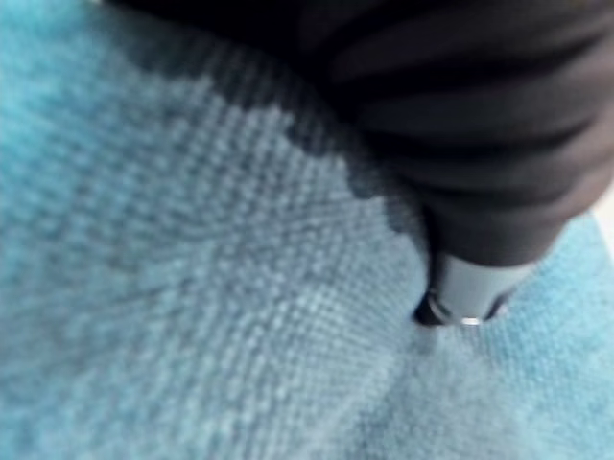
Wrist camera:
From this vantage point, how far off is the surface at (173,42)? 0.046 m
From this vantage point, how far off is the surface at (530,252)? 0.068 m
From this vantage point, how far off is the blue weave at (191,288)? 0.051 m
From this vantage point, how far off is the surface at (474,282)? 0.085 m
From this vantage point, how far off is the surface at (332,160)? 0.061 m
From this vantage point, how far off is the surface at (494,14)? 0.035 m
